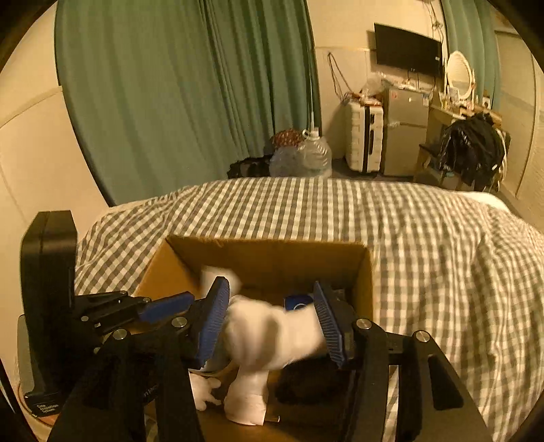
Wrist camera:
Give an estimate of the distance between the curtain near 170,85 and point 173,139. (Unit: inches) 14.8in
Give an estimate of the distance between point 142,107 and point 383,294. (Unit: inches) 48.5in
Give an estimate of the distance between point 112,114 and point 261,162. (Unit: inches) 62.4in
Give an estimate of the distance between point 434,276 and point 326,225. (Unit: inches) 7.1in
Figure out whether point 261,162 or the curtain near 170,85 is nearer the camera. the curtain near 170,85
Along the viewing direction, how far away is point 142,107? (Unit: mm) 808mm
